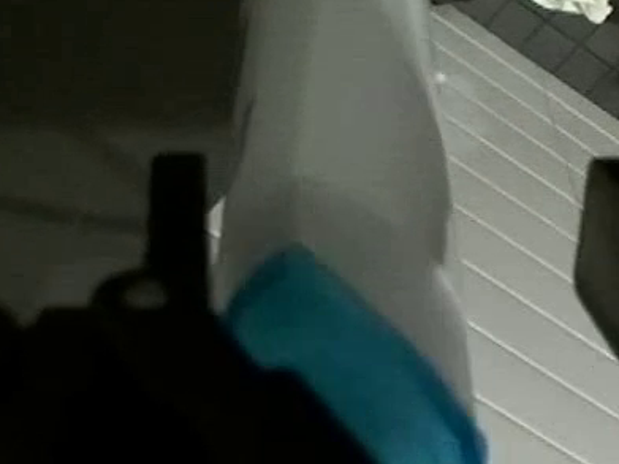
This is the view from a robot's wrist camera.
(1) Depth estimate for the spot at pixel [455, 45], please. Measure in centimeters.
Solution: 130.7 cm from the camera.
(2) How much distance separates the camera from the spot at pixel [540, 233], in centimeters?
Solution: It's 107.3 cm away.
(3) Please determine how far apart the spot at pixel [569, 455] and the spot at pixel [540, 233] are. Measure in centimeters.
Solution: Looks like 28.5 cm.
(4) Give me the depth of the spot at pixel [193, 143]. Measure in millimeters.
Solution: 393 mm or so.
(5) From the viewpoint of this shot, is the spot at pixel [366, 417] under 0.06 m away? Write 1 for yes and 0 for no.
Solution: 0
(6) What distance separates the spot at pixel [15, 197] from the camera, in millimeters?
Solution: It's about 411 mm away.
